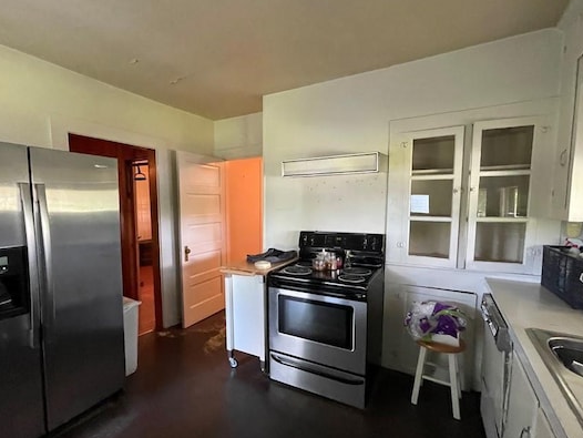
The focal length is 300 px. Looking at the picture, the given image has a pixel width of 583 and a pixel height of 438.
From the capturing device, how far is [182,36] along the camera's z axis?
74.6 inches

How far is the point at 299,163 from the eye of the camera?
255 centimetres

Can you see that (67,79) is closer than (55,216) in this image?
No

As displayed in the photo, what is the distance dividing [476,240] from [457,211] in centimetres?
24

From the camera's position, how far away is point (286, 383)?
2.28 meters

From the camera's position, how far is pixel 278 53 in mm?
2186

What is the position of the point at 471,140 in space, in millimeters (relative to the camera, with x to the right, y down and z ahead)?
(1263, -551, 2225)

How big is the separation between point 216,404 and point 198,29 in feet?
8.12

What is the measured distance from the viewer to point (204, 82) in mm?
2617

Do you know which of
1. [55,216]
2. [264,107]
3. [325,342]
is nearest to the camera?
[55,216]

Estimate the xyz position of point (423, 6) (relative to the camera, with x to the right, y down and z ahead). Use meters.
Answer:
(0.71, -1.16, 1.73)

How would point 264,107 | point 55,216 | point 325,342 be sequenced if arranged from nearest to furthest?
1. point 55,216
2. point 325,342
3. point 264,107

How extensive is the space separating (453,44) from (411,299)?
1.86 metres

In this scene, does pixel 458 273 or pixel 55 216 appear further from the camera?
pixel 458 273

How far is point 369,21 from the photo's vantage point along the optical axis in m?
1.85

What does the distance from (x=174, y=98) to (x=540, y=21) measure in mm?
2852

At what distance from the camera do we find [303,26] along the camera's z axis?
1.86 m

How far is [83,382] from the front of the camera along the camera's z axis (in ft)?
5.94

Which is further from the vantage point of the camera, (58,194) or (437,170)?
(437,170)

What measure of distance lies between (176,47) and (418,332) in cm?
254

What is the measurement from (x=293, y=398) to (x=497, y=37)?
2830 millimetres

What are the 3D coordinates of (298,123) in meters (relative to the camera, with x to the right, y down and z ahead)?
(0.05, -0.89, 2.86)

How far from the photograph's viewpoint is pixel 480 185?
2244 millimetres
